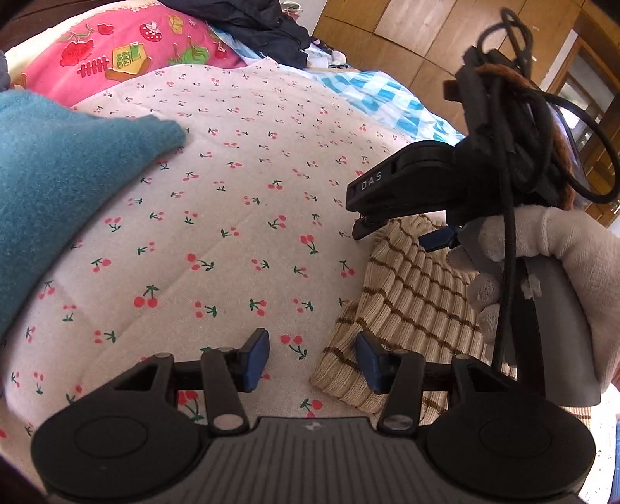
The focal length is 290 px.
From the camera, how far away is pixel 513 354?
0.349 ft

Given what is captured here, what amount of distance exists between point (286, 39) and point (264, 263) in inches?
26.28

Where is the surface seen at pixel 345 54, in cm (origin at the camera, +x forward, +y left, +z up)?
(169.9, -24.6, 159.2)

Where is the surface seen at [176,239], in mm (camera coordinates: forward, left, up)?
(175, 89, 19)

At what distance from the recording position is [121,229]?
16.7 cm

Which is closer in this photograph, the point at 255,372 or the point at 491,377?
the point at 491,377

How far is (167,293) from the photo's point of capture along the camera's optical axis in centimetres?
15.0

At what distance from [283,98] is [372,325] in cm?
37.7

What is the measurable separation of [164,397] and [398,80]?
2250 millimetres

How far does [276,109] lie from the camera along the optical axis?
1.184 ft

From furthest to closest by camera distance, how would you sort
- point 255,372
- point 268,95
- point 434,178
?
point 268,95 → point 434,178 → point 255,372

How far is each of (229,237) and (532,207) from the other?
0.592 feet

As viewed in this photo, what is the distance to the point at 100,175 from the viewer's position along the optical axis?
15.3 cm

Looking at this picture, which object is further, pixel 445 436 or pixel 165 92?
pixel 165 92

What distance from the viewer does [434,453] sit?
0.154 ft

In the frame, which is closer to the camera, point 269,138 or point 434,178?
point 434,178

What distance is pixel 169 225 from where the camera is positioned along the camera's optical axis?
0.180 metres

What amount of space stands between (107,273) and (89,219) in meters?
0.063

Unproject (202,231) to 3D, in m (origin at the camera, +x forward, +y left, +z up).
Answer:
(0.188, 0.075, 0.026)

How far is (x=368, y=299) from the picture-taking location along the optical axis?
192mm

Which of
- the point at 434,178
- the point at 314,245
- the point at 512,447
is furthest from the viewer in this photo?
the point at 314,245

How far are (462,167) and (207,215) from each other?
0.168 m

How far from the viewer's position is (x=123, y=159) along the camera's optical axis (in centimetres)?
16.9
